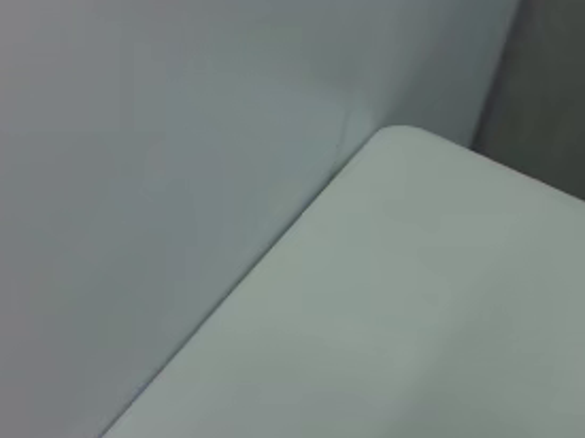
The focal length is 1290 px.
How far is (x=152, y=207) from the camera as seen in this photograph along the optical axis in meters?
0.556

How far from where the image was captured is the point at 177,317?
25.29 inches

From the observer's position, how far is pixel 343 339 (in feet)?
2.262

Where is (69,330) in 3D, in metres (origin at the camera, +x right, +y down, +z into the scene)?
(-0.091, 0.046, 0.528)

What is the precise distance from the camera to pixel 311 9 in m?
0.640

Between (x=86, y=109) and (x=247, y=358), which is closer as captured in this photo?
(x=86, y=109)

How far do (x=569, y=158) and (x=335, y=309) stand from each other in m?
0.534

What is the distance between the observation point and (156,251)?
0.582m

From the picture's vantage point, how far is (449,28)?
914mm

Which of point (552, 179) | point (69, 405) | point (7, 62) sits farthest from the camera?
point (552, 179)

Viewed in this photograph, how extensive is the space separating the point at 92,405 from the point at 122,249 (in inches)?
3.35

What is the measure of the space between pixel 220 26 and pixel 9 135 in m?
0.147

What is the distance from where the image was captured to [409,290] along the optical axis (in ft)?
2.386

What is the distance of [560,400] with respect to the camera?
0.679 metres

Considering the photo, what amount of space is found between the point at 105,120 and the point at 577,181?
780 mm

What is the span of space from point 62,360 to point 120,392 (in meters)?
0.082

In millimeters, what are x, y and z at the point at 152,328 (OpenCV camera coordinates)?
(-67, 53, 617)

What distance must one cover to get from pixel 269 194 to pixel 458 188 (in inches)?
6.18

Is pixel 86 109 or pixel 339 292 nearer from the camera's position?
pixel 86 109

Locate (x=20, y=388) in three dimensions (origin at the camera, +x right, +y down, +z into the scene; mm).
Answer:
(-107, 67, 507)

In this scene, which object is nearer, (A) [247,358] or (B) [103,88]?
(B) [103,88]

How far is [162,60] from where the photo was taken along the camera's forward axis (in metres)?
0.506

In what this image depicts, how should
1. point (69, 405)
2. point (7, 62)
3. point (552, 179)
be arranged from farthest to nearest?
1. point (552, 179)
2. point (69, 405)
3. point (7, 62)
